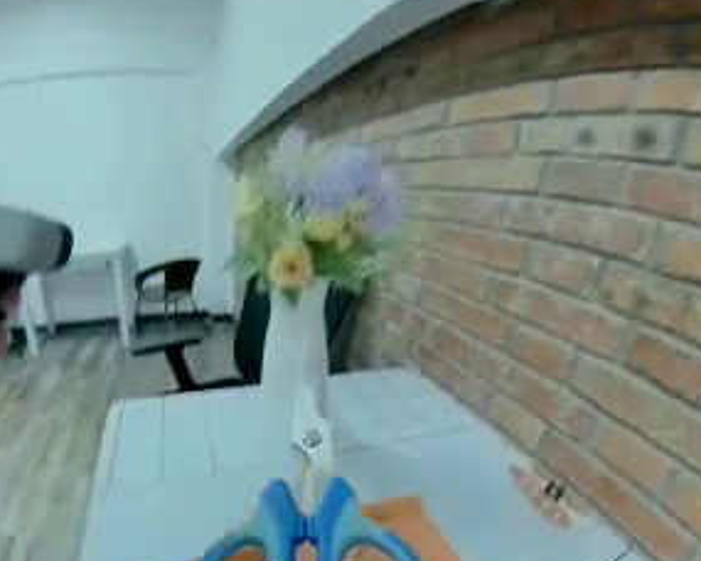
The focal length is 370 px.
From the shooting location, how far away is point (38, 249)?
0.434ft

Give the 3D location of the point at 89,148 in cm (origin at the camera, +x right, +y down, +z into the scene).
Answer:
(-204.7, -119.1, 264.6)

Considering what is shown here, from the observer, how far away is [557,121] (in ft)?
1.664

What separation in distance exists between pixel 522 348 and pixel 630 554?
0.322 metres

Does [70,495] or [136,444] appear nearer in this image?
[136,444]

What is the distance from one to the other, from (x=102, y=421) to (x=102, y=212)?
1.931m

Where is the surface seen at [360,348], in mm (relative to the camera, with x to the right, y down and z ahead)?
(30, 187, 1032)

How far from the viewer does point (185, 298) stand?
2.964 m

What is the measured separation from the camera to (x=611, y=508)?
1.207 feet

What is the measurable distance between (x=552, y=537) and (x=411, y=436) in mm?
246

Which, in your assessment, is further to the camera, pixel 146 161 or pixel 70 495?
pixel 146 161

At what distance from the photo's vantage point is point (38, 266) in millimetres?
135

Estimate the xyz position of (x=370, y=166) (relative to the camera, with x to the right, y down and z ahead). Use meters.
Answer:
(0.019, -0.108, 0.358)

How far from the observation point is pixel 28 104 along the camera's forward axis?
2.383 m

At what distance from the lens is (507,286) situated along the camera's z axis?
1.912 ft

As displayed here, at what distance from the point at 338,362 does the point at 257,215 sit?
0.782 m

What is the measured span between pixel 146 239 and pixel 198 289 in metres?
0.617

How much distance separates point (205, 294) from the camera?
319.3cm

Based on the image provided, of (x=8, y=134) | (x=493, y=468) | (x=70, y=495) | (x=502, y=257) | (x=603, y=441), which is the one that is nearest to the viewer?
(x=603, y=441)

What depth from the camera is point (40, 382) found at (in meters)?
1.864

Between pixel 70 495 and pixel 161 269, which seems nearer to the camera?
pixel 70 495

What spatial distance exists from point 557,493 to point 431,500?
192 millimetres

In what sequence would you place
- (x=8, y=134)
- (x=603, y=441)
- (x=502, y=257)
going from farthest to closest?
(x=8, y=134)
(x=502, y=257)
(x=603, y=441)
